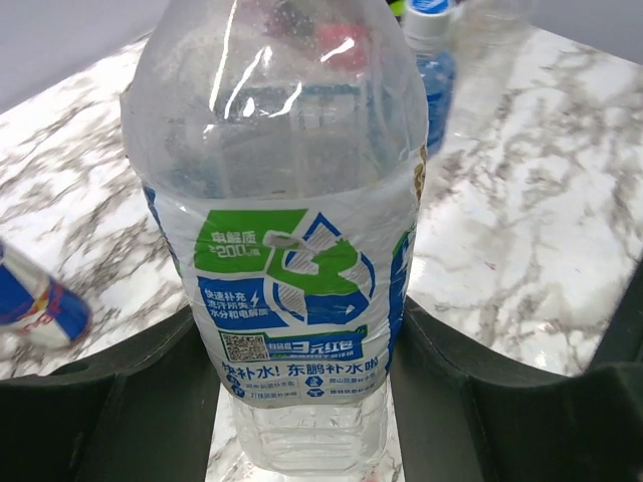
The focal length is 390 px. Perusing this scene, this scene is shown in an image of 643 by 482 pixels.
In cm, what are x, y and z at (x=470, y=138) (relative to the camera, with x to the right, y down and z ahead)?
(17.5, -12.9, 46.9)

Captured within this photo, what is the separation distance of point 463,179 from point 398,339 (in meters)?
0.362

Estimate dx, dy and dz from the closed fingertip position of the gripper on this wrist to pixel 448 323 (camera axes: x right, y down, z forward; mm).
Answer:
(118, 51, 203)

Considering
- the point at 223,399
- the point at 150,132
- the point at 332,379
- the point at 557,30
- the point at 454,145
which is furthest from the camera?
the point at 557,30

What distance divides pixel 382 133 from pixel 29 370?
1.295ft

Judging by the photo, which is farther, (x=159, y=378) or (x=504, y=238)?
(x=504, y=238)

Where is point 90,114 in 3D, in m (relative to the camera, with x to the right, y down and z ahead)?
(-0.302, -0.170, 0.505)

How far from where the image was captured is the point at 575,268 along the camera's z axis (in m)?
0.377

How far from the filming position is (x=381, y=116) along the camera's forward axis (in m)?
0.075

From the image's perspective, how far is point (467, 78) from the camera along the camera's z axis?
1.720ft

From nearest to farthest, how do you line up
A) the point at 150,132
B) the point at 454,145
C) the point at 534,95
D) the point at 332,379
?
the point at 150,132 < the point at 332,379 < the point at 454,145 < the point at 534,95

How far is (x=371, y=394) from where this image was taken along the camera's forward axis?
11.3cm

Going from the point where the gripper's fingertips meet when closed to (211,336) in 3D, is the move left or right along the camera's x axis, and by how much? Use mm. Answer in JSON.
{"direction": "left", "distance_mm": 21}

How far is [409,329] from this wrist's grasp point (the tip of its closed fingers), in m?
0.053

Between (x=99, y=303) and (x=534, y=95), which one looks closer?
(x=99, y=303)

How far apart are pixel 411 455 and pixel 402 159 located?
0.078 meters

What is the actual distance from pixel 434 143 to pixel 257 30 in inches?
10.25

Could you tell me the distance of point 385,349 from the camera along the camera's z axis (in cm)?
10.3

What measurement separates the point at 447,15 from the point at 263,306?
233 mm

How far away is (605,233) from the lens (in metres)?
0.397

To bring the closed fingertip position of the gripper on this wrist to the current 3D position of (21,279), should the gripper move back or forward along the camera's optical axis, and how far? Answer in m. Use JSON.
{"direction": "forward", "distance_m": 0.126}

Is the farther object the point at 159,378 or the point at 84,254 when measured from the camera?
the point at 84,254

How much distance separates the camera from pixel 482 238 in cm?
39.6

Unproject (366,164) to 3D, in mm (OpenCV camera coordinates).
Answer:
(8, -16, 75)

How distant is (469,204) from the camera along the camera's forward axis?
16.47 inches

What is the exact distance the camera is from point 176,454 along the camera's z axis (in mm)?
93

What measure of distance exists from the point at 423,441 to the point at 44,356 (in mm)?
371
